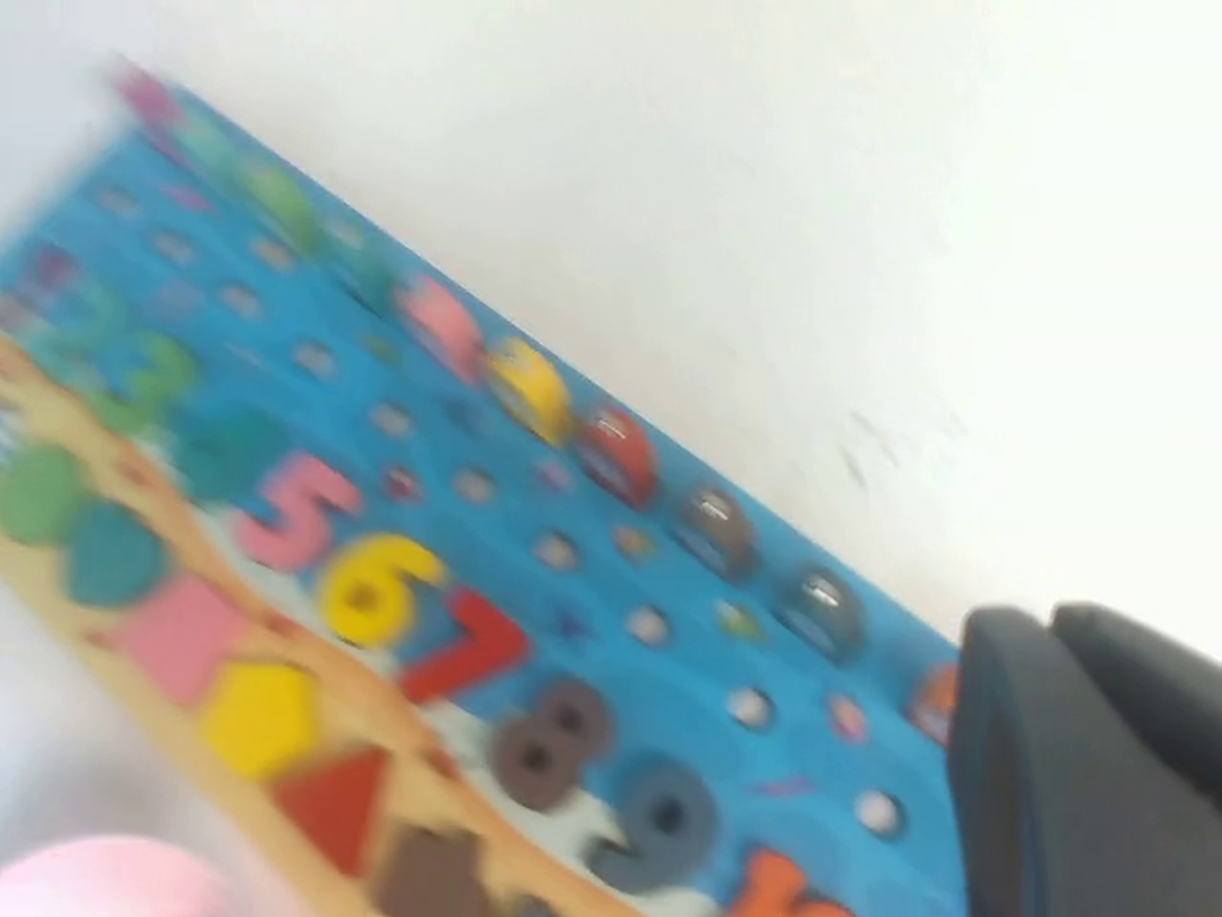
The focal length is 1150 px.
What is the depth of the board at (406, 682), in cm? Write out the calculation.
Actual size ≈ 17.5 cm
Edge pixels: (276, 863), (613, 398)
Size in pixels = √((613 − 276)² + (863 − 398)²) = 574 px
Distance from the camera = focal length × actual size / size in pixels = 1150 × 17.5 / 574 = 35.1 cm
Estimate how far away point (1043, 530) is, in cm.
36.2
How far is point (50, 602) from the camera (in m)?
0.395
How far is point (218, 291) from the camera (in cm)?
43.5
